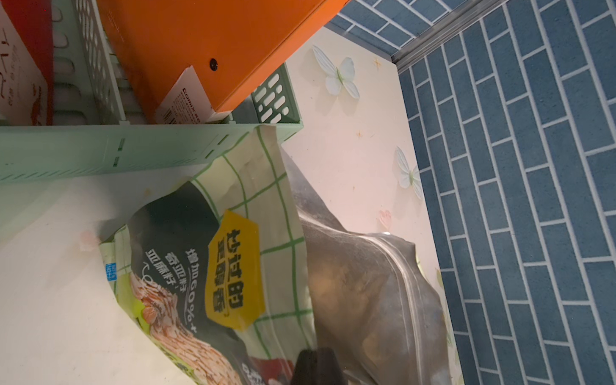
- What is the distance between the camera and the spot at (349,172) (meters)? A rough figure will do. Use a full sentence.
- The spot at (349,172) has a depth from the camera of 0.47 meters.
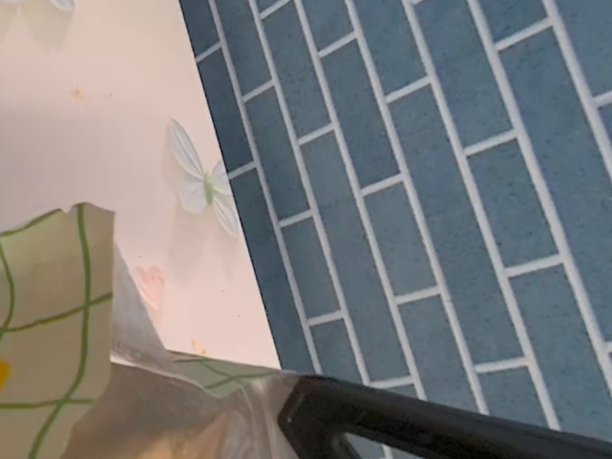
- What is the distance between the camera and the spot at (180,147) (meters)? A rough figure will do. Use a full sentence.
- The spot at (180,147) has a depth from the camera of 0.57 meters.
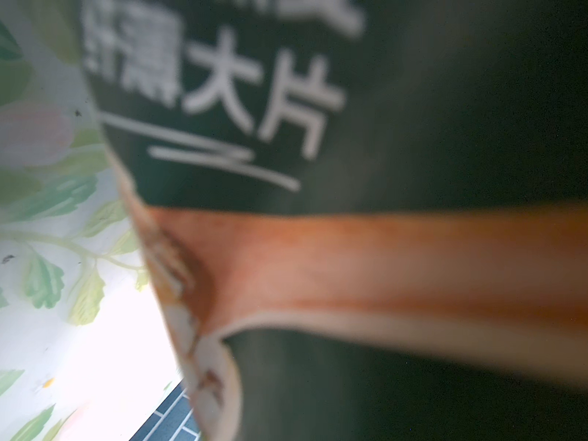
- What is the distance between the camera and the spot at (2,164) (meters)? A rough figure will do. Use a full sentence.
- The spot at (2,164) has a depth from the camera of 0.12 meters.
